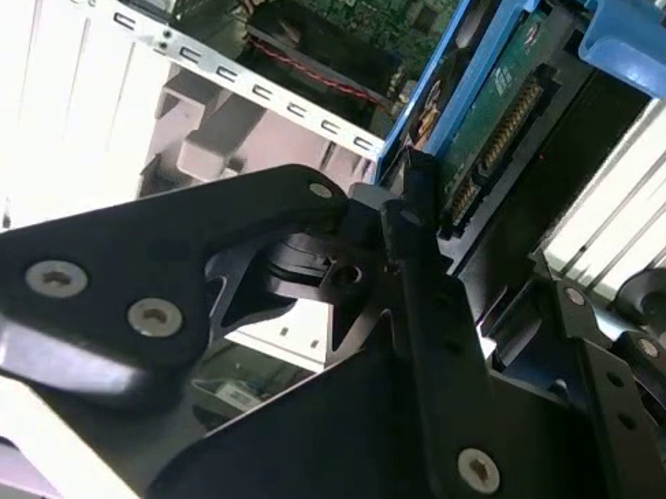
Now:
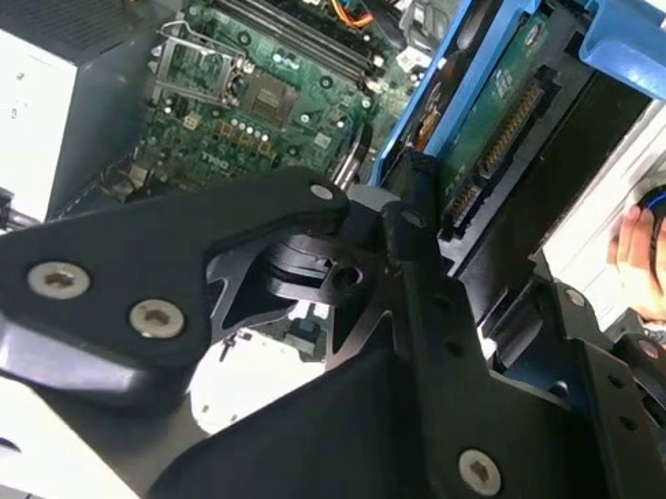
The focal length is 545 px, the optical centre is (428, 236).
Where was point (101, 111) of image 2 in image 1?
out of view
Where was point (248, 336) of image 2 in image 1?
hidden
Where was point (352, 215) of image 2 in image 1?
on the gripper
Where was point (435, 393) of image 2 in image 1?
on the gripper
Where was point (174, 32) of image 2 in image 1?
out of view
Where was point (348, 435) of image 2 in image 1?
on the gripper
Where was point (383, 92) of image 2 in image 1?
out of view
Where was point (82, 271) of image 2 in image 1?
on the gripper
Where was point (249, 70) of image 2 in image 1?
out of view
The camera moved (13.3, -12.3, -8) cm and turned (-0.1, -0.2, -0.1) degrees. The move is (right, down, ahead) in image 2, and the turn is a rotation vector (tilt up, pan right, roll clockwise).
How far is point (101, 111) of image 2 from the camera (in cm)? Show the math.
Same point in image 1: out of view, so can't triangulate
Depth by eye ≈ 39.2 cm
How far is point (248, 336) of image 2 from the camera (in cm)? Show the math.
Same point in image 1: hidden, so can't triangulate
Depth by eye ≈ 42.5 cm
